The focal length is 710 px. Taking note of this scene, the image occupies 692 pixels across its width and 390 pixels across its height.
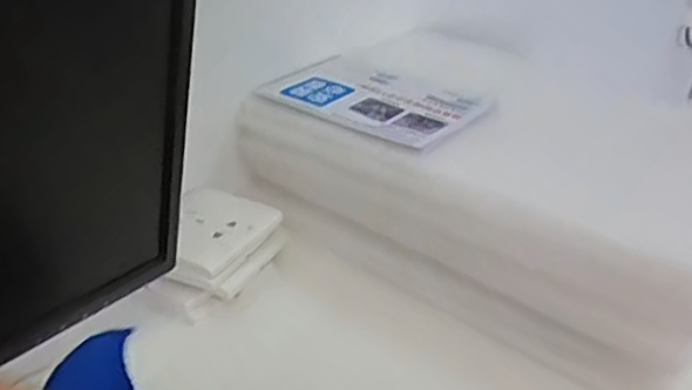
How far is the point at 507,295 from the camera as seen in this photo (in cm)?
47.7

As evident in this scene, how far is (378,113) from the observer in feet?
1.819

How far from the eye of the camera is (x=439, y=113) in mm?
556

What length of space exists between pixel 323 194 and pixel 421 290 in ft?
0.365

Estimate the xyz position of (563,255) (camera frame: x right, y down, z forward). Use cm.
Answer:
(13.7, 3.8, 44.4)

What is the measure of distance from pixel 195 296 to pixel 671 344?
30.4 cm

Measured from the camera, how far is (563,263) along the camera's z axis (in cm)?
44.6

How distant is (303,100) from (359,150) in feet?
0.249

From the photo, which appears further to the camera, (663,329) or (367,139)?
(367,139)

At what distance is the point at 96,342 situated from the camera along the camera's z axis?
0.232 metres

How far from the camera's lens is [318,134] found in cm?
55.0

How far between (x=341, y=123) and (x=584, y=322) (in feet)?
0.731

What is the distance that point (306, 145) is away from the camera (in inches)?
22.04

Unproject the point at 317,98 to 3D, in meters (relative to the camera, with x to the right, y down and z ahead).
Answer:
(-0.023, -0.078, 0.572)

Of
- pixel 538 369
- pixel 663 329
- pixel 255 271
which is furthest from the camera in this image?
pixel 255 271

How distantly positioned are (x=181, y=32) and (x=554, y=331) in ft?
0.988

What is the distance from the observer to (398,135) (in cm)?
51.6

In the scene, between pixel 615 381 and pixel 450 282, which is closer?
pixel 615 381

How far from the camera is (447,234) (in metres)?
0.497

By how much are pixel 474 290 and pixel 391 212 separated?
0.271 ft

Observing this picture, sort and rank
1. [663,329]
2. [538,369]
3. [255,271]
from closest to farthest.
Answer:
1. [663,329]
2. [538,369]
3. [255,271]

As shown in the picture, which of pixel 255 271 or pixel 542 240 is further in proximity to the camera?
pixel 255 271

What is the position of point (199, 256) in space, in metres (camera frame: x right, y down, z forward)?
(-0.103, 0.043, 0.497)
